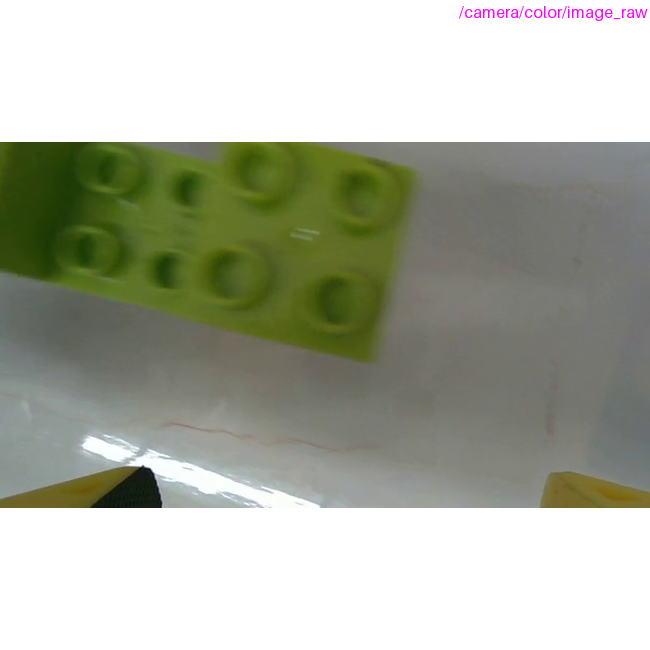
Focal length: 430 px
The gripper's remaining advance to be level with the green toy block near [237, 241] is 13 millimetres.
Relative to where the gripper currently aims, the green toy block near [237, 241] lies 22 millimetres to the left and 52 millimetres up.
